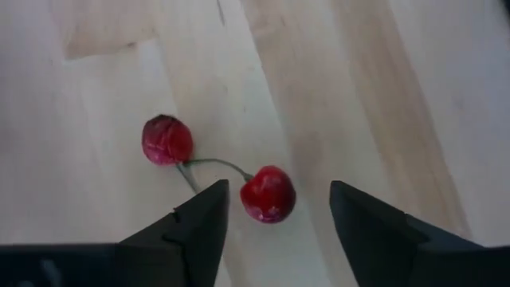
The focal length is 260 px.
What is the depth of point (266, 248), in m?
0.116
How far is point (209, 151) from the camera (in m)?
0.118
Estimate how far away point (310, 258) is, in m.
0.117
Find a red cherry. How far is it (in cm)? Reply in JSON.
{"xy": [167, 140], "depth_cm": 11.1}
